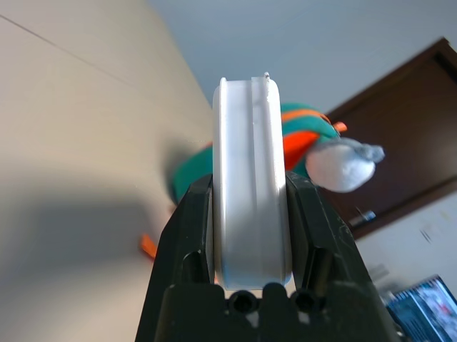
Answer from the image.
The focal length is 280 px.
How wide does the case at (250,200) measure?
2.8 cm
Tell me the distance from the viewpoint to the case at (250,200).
10.9 cm
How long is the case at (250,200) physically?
8.6 cm
